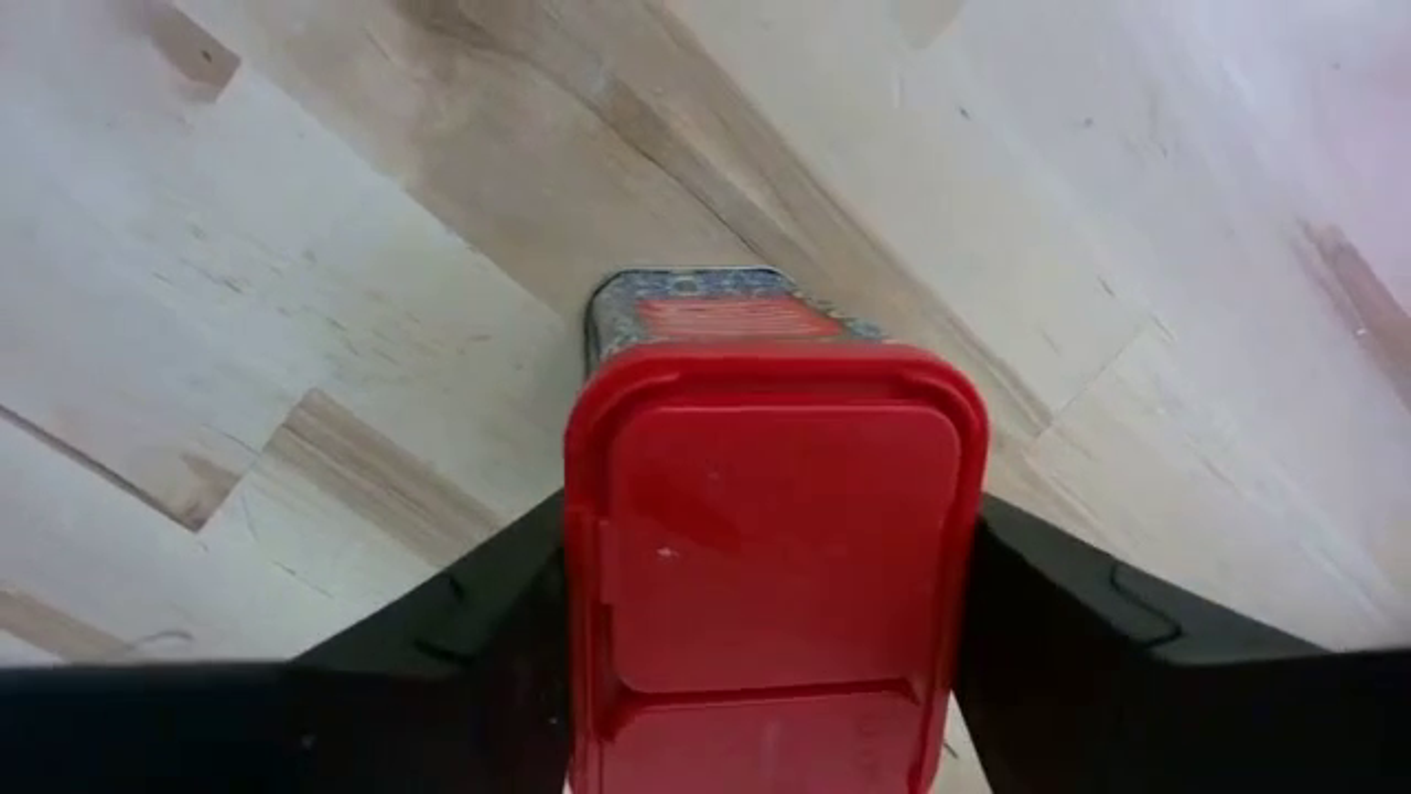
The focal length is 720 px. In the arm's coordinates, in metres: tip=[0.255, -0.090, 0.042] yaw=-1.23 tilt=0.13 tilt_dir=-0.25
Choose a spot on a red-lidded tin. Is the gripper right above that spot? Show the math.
Red-lidded tin: pixel (777, 451)
Spot straight below the gripper: (771, 512)
Error right in the picture ≈ -0.006 m
Error up in the picture ≈ 0.020 m
Picture right, in the arm's axes = (cos(yaw), sin(yaw)) = (cos(-1.23), sin(-1.23)) = (0.334, -0.942)
Picture up, in the arm's axes = (-sin(yaw), cos(yaw)) = (0.942, 0.334)
Move = error right × picture right + error up × picture up = -0.006 × (0.334, -0.942) + 0.020 × (0.942, 0.334) = (0.017, 0.012) m
New position = tip + move = (0.255, -0.090) + (0.017, 0.012) = (0.272, -0.078) m
Distance to move = √(0.017² + 0.012²) = 0.021 m
Lined up (within 0.02 m)? 0.021 ≥ 0.02, so no
